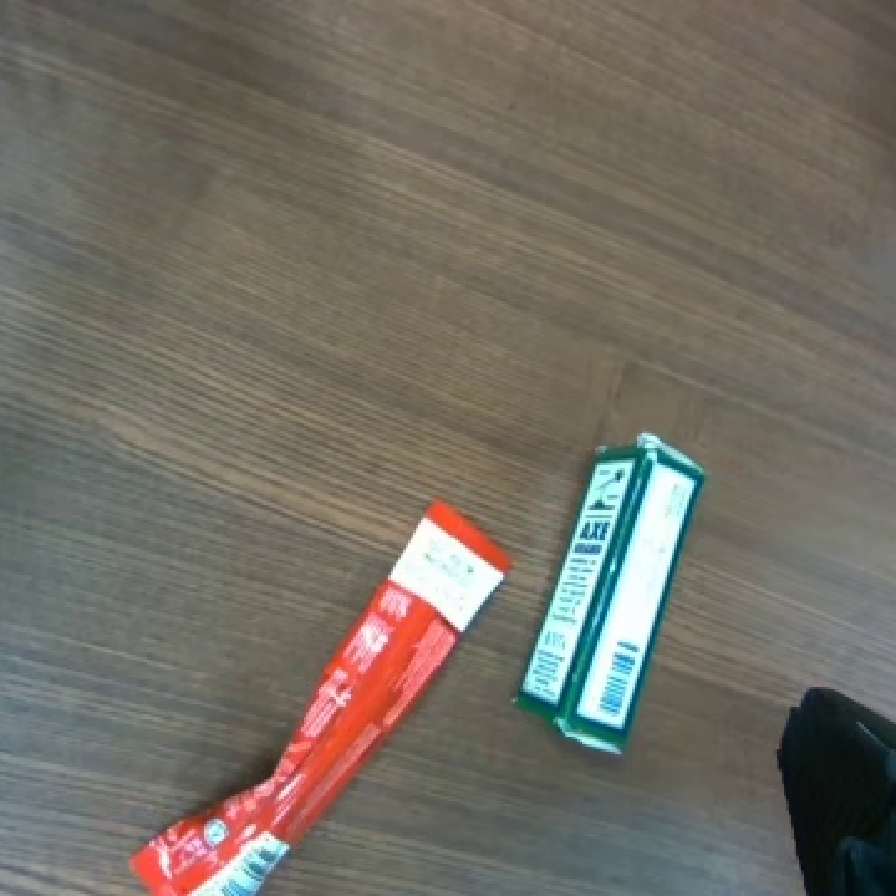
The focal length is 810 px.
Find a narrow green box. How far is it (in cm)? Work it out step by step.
Position in the image: (638, 508)
Opposite edges: (565, 736), (661, 445)
Size in the image = √((661 - 565)² + (736 - 445)²) = 306 px
Real size ≈ 9.8 cm
Depth = focal length × real size / size in the image = 810 × 9.8 / 306 = 25.9 cm
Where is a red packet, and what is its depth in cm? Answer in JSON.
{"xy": [212, 857], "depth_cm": 23.8}
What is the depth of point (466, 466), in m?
0.283
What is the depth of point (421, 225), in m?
0.288
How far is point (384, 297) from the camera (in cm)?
28.2
